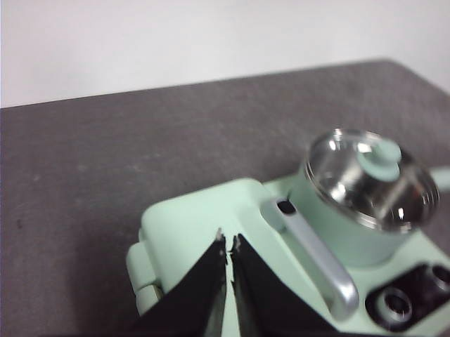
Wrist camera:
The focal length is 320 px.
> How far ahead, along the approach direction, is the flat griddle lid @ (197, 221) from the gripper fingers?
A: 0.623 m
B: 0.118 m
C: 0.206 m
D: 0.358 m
C
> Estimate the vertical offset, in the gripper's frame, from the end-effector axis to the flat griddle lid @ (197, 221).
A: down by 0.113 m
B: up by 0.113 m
A
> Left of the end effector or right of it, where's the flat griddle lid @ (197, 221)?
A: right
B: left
B
